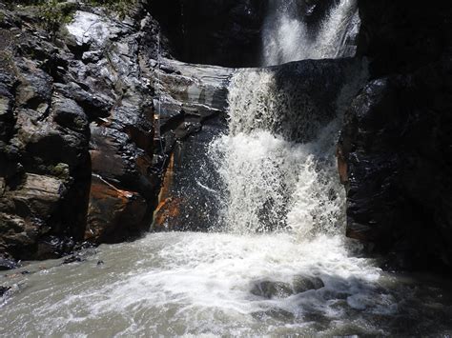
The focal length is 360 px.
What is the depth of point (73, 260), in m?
6.070
